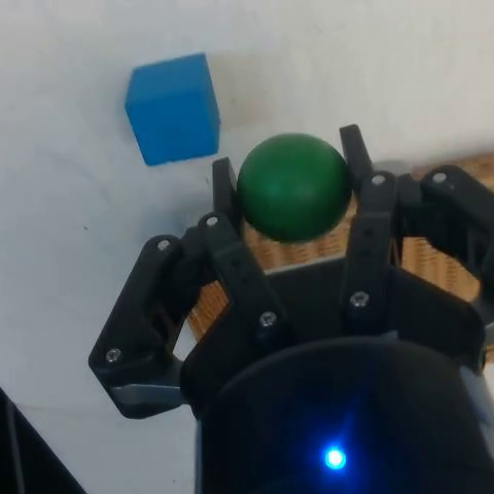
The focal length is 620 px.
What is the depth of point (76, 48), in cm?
41.4
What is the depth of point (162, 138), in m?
0.398
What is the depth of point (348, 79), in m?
0.420
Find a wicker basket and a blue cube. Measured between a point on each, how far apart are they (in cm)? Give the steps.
Wicker basket: pixel (493, 174), depth ≈ 41.0 cm
Blue cube: pixel (173, 107), depth ≈ 38.3 cm
Offset in the image plane ≈ 21.0 cm
Depth offset = 41.0 − 38.3 = 2.7 cm
Distance = √(offset in the image plane² + depth offset²) = √(21.0² + 2.7²) = 21.2 cm
